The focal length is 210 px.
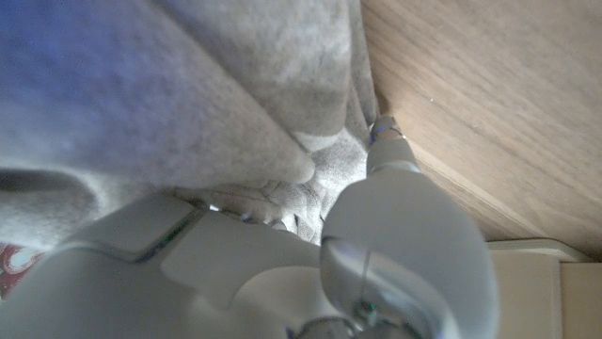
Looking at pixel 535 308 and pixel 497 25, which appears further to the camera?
pixel 535 308

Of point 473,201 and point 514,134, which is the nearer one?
point 514,134

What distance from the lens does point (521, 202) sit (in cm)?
18.2

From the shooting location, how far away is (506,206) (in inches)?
7.45

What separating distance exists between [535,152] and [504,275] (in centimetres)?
12.8

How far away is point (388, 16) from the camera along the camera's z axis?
4.77 inches

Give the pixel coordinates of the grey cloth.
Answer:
[188, 94]

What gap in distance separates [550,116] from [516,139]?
0.020 metres

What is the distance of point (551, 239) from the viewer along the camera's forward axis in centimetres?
19.7

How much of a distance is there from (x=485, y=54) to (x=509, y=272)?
0.203 m

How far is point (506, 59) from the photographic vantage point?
11.9 cm

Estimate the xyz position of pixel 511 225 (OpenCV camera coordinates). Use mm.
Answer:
(202, 44, 203)

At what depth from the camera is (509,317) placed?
0.189 meters

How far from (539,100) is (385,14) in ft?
0.349

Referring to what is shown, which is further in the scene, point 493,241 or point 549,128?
point 493,241

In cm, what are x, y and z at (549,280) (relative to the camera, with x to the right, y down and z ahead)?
(22.0, 8.5, 18.6)

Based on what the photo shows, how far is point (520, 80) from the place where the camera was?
12.4cm

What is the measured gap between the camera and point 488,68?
0.407 feet
